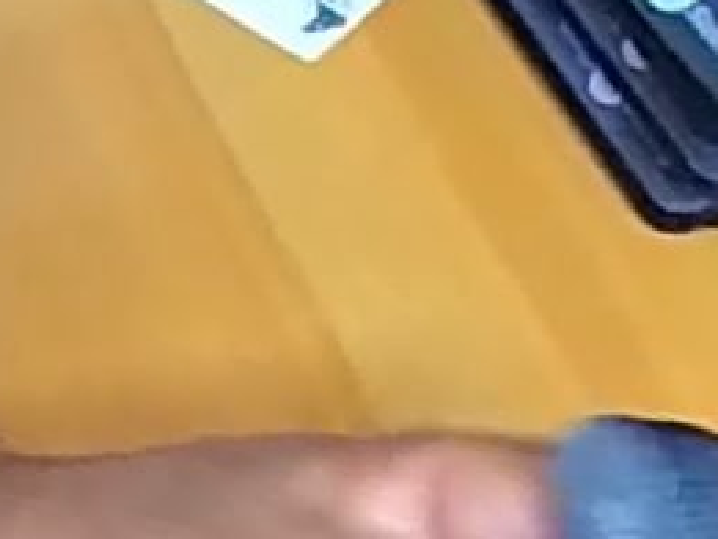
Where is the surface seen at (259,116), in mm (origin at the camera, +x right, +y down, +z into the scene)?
(-25, -38, 460)

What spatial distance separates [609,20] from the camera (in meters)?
0.437

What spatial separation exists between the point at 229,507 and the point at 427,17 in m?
0.254

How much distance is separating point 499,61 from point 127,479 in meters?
0.238

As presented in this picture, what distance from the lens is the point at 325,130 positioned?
45.6 cm

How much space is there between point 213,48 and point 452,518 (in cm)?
25.2

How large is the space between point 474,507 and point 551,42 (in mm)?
236

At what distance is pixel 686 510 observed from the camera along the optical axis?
22.4 cm

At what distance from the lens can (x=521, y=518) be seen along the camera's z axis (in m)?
0.244

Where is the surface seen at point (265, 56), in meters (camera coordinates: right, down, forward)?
(-0.024, -0.055, 0.474)

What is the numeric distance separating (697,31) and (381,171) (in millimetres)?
84

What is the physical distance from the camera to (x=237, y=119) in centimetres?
45.9

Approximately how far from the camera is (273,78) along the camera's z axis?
0.471 meters

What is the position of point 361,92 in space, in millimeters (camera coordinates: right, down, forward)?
(1, -45, 462)

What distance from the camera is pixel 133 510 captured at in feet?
0.810

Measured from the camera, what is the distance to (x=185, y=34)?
47.9 centimetres

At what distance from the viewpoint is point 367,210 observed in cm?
43.9
